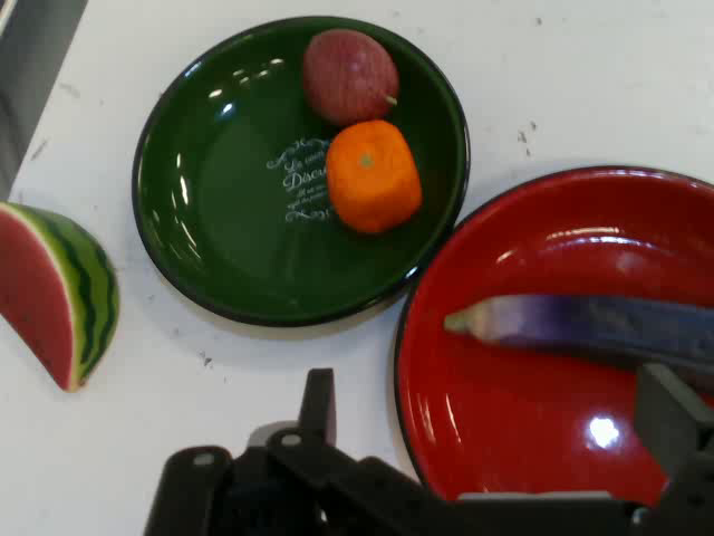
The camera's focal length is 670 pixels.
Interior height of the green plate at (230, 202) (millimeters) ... 30 mm
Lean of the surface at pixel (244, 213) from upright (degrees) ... 89 degrees
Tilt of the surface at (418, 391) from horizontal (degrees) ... 66 degrees
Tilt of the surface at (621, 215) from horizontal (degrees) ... 49 degrees
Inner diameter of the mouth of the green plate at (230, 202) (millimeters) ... 212 mm
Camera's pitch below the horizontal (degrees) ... 68 degrees
